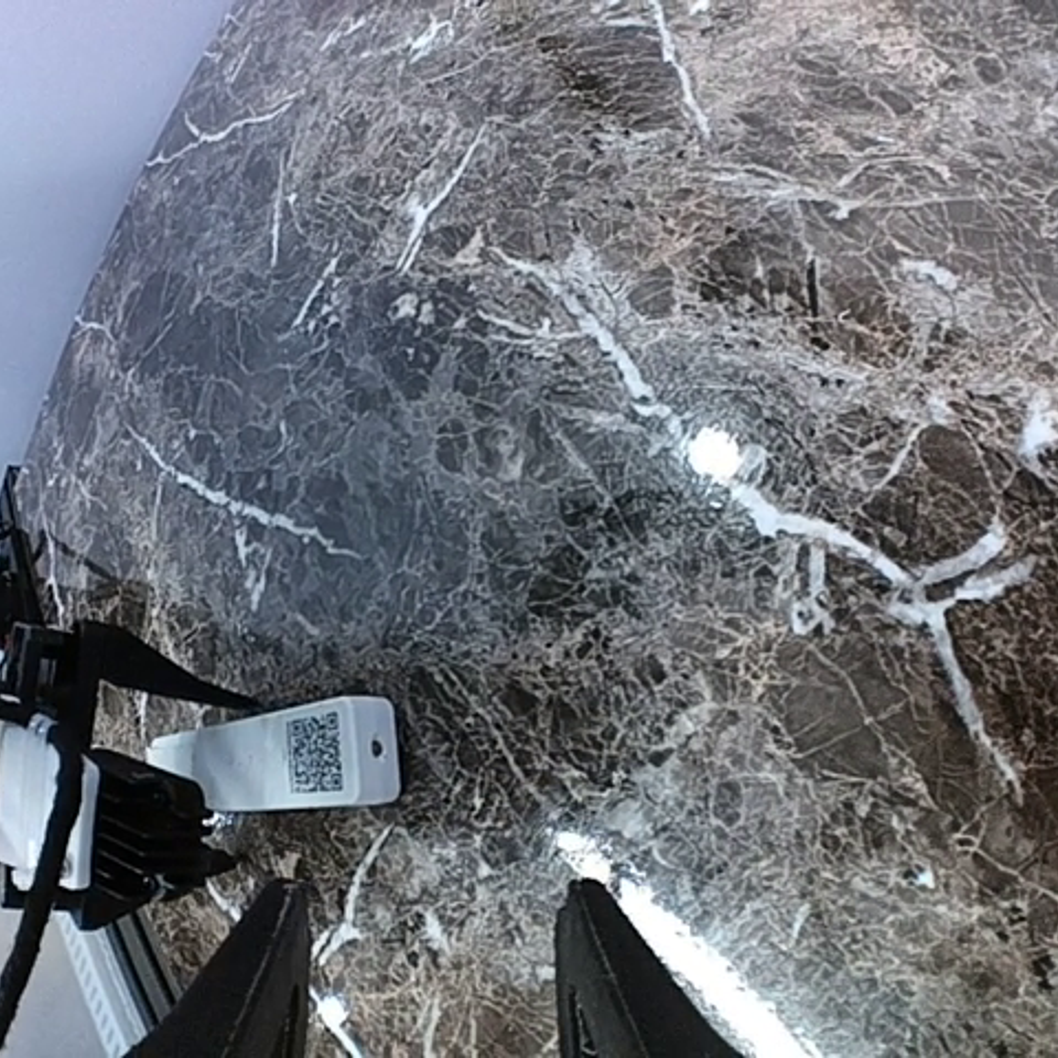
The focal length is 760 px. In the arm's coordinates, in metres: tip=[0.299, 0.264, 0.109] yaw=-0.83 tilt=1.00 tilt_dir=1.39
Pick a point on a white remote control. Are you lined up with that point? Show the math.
White remote control: at (325, 754)
Where the gripper would land if lowered straight down: (721, 831)
Gap right in the picture: about -0.123 m
Gap up in the picture: about 0.021 m
Picture right, in the arm's axes = (cos(yaw), sin(yaw)) = (cos(-0.83), sin(-0.83)) = (0.675, -0.738)
Picture up, in the arm's axes = (-sin(yaw), cos(yaw)) = (0.738, 0.675)
Move = gap right * picture right + gap up * picture up = -0.123 * (0.675, -0.738) + 0.021 * (0.738, 0.675) = (-0.068, 0.105) m
Target = tip + move = (0.299, 0.264) + (-0.068, 0.105) = (0.231, 0.369) m
Length of the move = sqrt((-0.068)^2 + 0.105^2) = 0.125 m
Lined up (within 0.02 m)? 0.125 >= 0.02, so no
